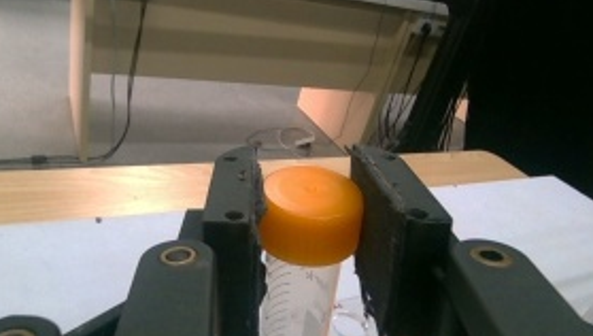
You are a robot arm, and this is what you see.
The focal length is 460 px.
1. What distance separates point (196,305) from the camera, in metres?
Maybe 0.060 metres.
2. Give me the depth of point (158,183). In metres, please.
Approximately 0.433 metres.
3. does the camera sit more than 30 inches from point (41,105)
yep
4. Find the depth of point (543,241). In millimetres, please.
494 millimetres or so.
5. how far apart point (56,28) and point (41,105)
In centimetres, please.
About 109.8 centimetres.
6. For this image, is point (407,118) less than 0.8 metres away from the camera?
nope
